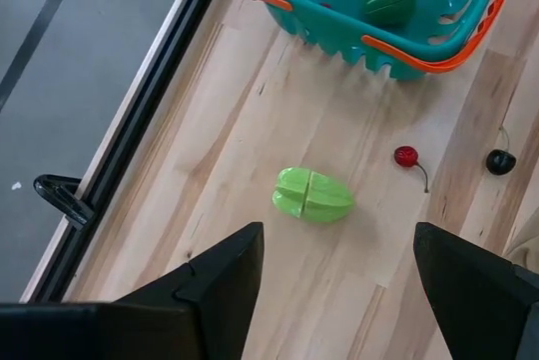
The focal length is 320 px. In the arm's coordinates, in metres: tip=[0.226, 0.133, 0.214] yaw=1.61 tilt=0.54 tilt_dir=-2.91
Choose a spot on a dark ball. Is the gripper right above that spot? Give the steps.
Dark ball: pixel (501, 161)
Going straight down, the gripper lands at: (353, 240)
Error right in the image ≈ 0.148 m
Error up in the image ≈ 0.075 m
Image right, in the arm's axes = (cos(yaw), sin(yaw)) = (cos(1.61), sin(1.61)) = (-0.039, 0.999)
Image up, in the arm's axes = (-sin(yaw), cos(yaw)) = (-0.999, -0.039)
Move = error right × image right + error up × image up = 0.148 × (-0.039, 0.999) + 0.075 × (-0.999, -0.039) = (-0.081, 0.145) m
New position = tip + move = (0.226, 0.133) + (-0.081, 0.145) = (0.145, 0.278) m
Length of the move = √((-0.081)² + 0.145²) = 0.166 m
Lined up (within 0.02 m)? 0.166 ≥ 0.02, so no
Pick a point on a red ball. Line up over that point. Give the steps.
Red ball: pixel (404, 157)
Going straight down, the gripper lands at: (353, 240)
Error right in the image ≈ 0.055 m
Error up in the image ≈ 0.083 m
Image right, in the arm's axes = (cos(yaw), sin(yaw)) = (cos(1.61), sin(1.61)) = (-0.039, 0.999)
Image up, in the arm's axes = (-sin(yaw), cos(yaw)) = (-0.999, -0.039)
Move = error right × image right + error up × image up = 0.055 × (-0.039, 0.999) + 0.083 × (-0.999, -0.039) = (-0.085, 0.052) m
New position = tip + move = (0.226, 0.133) + (-0.085, 0.052) = (0.141, 0.185) m
Length of the move = √((-0.085)² + 0.052²) = 0.100 m
Lined up before the move (within 0.02 m)? 0.100 ≥ 0.02, so no
